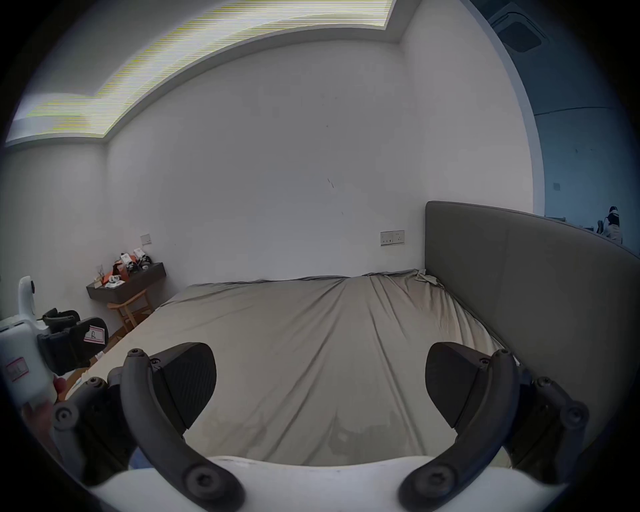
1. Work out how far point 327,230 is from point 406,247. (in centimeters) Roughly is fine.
~59 centimeters
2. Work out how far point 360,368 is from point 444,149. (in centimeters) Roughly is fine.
~137 centimeters
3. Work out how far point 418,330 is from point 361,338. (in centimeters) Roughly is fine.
~26 centimeters
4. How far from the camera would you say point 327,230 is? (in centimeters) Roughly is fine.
~127 centimeters
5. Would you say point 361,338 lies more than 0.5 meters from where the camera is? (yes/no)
yes
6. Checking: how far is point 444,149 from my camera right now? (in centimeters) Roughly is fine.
~97 centimeters
